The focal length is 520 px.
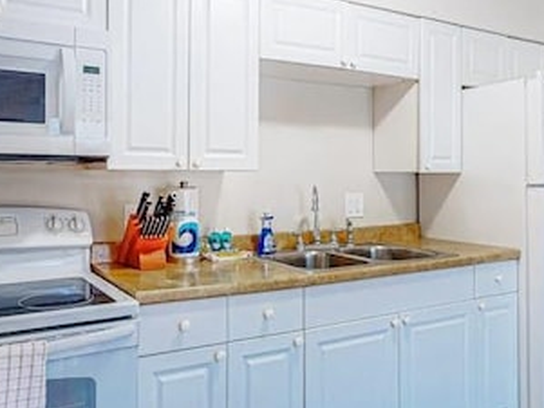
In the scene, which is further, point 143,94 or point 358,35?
point 358,35

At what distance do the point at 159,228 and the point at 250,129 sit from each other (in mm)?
537

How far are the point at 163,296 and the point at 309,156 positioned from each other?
131 cm

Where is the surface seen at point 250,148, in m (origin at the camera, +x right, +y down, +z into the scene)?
(-0.09, -0.23, 2.11)

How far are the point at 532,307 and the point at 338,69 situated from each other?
1.42m

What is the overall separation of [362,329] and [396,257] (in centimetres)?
73

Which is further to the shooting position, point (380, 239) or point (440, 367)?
point (380, 239)

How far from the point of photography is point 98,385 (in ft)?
4.75

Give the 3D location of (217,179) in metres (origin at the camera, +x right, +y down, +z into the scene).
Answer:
(-0.25, -0.11, 2.37)

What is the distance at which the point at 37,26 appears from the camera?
1564mm

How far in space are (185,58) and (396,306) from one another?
128 cm

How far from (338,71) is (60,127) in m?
1.30

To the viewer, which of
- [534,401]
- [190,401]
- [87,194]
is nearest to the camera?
[190,401]

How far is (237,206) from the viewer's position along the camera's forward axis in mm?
2440

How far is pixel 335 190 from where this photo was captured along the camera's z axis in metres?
2.77

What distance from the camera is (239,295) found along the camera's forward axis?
68.6 inches

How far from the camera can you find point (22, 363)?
1.29 m

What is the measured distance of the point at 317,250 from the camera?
256cm

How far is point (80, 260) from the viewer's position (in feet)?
6.29

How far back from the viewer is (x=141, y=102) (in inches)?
73.9

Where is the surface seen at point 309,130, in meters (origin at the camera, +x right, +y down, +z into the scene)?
(0.19, -0.38, 2.67)

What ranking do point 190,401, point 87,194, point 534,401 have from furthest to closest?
point 534,401 → point 87,194 → point 190,401

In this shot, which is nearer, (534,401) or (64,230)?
(64,230)
